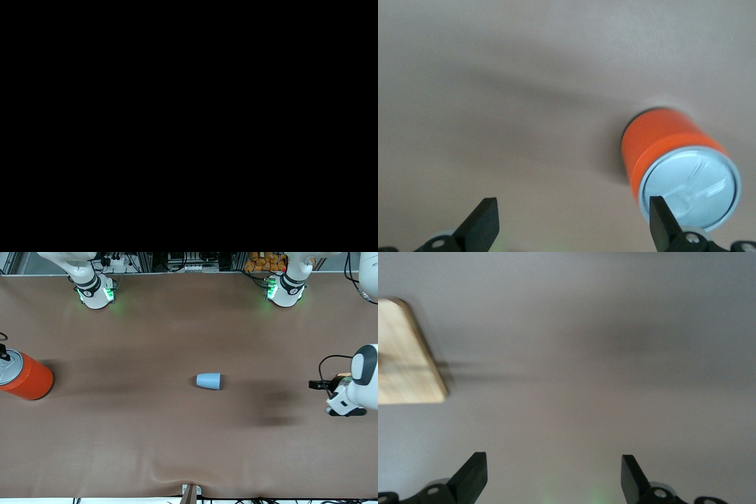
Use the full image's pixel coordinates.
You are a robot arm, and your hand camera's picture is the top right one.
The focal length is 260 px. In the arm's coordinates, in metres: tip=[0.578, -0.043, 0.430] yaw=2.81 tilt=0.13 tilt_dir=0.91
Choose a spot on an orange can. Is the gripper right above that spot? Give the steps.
Orange can: at (670, 145)
Going straight down, the gripper lands at: (592, 87)
Error right in the picture ≈ 0.133 m
Error up in the picture ≈ -0.066 m
Picture right, in the arm's axes = (cos(yaw), sin(yaw)) = (cos(2.81), sin(2.81)) = (-0.946, 0.326)
Picture up, in the arm's axes = (-sin(yaw), cos(yaw)) = (-0.326, -0.946)
Move = error right × picture right + error up × picture up = 0.133 × (-0.946, 0.326) + (-0.066) × (-0.326, -0.946) = (-0.104, 0.106) m
Target = tip + move = (0.578, -0.043) + (-0.104, 0.106) = (0.474, 0.063) m
Distance to move = √((-0.104)² + 0.106²) = 0.148 m
Lined up (within 0.02 m)? 0.148 ≥ 0.02, so no
